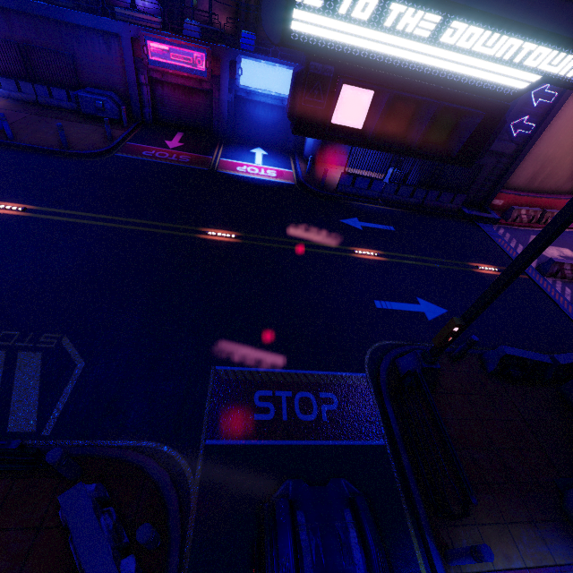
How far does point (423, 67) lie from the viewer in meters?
3.12

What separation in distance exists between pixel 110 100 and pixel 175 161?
569 cm

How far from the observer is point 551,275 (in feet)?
46.4

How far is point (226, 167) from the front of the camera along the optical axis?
16.1 m

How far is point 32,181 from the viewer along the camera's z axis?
11.6 metres

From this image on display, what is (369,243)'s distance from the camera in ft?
43.5

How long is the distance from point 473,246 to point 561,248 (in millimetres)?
6979

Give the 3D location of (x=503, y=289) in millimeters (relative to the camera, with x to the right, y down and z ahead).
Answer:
(4334, 63, 5719)

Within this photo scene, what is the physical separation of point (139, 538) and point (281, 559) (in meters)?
2.02

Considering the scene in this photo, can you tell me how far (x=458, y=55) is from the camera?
307 centimetres

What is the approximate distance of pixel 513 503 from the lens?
6211mm

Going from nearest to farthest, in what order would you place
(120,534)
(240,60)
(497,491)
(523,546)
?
1. (120,534)
2. (523,546)
3. (497,491)
4. (240,60)

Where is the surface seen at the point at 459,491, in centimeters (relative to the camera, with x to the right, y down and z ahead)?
(373, 443, 617)

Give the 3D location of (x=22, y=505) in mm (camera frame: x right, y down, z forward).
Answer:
(-4357, 3617, 4734)

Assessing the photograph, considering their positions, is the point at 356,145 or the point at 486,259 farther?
the point at 486,259

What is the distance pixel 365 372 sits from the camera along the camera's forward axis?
8141 millimetres

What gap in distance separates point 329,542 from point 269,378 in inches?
141

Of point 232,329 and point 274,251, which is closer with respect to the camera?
point 232,329

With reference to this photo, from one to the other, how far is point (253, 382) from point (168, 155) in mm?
14164

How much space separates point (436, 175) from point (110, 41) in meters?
19.8

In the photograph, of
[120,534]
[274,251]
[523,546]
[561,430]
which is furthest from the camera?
[274,251]

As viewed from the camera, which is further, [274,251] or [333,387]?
[274,251]

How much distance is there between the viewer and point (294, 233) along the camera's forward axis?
12.6 m
